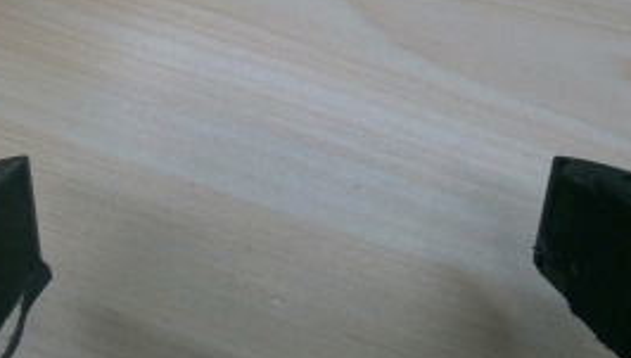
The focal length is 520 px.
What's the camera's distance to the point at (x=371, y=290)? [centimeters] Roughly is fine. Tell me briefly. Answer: Along the camera's viewing axis, the point at (x=371, y=290) is 11 cm out.
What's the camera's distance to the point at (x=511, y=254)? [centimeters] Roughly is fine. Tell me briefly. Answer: Along the camera's viewing axis, the point at (x=511, y=254) is 12 cm out.
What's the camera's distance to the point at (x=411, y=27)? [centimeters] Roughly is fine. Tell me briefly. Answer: Along the camera's viewing axis, the point at (x=411, y=27) is 14 cm out.
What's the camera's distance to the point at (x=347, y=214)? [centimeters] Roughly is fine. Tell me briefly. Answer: Along the camera's viewing axis, the point at (x=347, y=214) is 12 cm out.
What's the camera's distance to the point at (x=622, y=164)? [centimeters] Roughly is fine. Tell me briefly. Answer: Along the camera's viewing axis, the point at (x=622, y=164) is 13 cm out.
